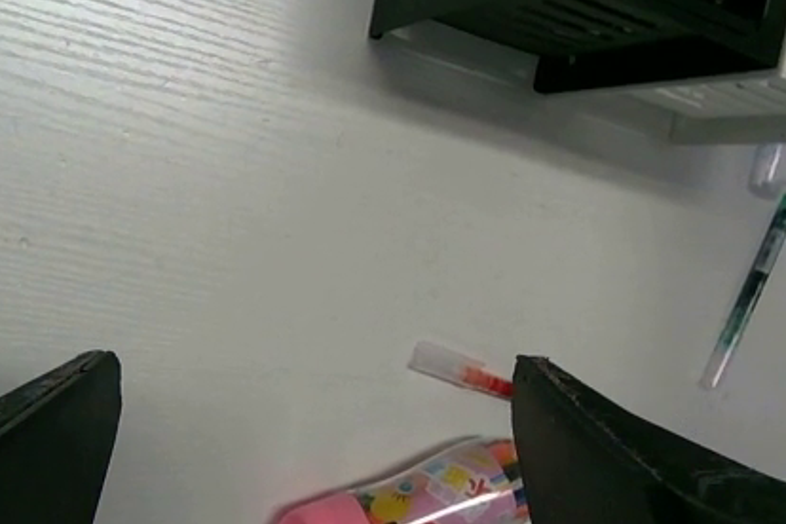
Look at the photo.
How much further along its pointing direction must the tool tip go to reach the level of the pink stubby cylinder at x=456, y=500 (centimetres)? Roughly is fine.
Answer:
That'd be 6 cm.
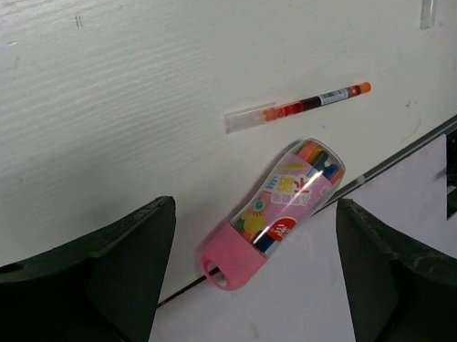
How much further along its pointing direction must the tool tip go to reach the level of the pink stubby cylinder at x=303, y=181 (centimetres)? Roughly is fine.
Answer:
That'd be 8 cm.
